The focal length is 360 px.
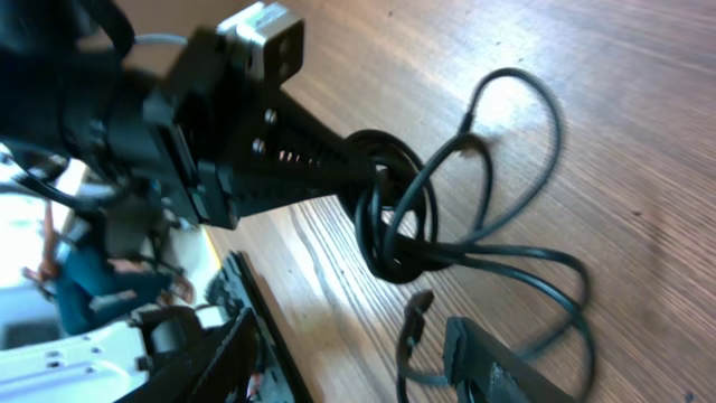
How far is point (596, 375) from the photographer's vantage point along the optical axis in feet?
0.823

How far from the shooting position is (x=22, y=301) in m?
2.168

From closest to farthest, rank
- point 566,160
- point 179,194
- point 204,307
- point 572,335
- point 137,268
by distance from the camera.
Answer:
1. point 179,194
2. point 572,335
3. point 566,160
4. point 204,307
5. point 137,268

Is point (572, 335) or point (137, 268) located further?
point (137, 268)

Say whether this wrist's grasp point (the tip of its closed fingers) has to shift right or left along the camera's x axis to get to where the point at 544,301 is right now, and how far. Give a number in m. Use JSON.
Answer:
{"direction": "right", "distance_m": 0.147}

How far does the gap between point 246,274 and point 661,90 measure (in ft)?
1.629

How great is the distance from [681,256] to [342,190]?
223 mm

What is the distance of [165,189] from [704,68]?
34.7 centimetres

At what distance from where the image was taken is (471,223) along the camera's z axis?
32.6 cm

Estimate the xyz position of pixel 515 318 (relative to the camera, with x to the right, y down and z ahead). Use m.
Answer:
(0.130, 0.095, 0.291)

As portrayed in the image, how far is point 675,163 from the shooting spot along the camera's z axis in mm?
241

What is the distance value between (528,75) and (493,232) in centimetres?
13.9

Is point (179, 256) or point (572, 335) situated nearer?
point (572, 335)

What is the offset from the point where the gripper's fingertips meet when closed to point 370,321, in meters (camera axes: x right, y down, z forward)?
(0.018, 0.093, 0.287)

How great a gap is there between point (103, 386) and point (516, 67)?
1.494ft

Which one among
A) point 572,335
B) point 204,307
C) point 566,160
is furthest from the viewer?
point 204,307

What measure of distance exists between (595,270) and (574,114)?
0.121 metres

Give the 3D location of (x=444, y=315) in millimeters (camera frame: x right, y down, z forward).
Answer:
(82, 104, 330)

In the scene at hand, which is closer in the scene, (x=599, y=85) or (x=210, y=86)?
(x=210, y=86)

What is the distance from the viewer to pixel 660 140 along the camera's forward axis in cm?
24.8

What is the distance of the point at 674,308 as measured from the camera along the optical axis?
231mm

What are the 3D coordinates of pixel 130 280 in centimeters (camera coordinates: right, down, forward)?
(-128.2, 45.6, 206.0)

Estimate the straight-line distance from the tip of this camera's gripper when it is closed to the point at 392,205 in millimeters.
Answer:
123

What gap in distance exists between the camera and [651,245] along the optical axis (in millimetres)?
242

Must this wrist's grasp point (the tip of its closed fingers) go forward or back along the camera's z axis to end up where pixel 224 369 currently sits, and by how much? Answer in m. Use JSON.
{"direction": "back", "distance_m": 0.021}

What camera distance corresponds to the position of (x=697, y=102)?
239 mm

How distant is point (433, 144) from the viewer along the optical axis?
0.365 m
